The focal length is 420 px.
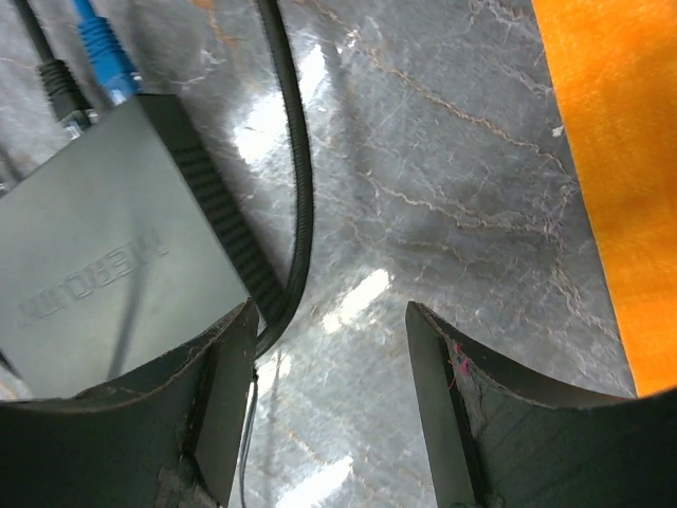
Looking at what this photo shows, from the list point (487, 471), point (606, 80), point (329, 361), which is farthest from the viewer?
point (329, 361)

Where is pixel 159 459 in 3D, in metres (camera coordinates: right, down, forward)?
(-0.029, 0.034, 0.067)

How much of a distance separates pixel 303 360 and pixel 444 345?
0.11 m

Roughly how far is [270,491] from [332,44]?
9.23 inches

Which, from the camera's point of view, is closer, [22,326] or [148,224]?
[148,224]

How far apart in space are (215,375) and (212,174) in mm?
100

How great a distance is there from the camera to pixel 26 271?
0.19 metres

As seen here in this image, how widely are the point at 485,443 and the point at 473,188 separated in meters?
0.10

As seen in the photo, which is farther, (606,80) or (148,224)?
(148,224)

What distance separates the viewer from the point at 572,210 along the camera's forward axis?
144 millimetres

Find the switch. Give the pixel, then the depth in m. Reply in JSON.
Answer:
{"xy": [94, 254], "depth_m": 0.179}

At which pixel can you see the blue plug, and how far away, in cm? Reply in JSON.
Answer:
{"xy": [106, 53], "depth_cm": 15.4}

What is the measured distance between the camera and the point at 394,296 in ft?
0.57

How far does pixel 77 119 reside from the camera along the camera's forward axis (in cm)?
16.8

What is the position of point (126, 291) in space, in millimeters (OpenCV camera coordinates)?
(-93, 16, 181)

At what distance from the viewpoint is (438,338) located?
0.352 ft

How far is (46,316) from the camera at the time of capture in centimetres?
20.2

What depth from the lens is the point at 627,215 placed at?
139 millimetres

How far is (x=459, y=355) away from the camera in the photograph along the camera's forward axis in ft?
0.31
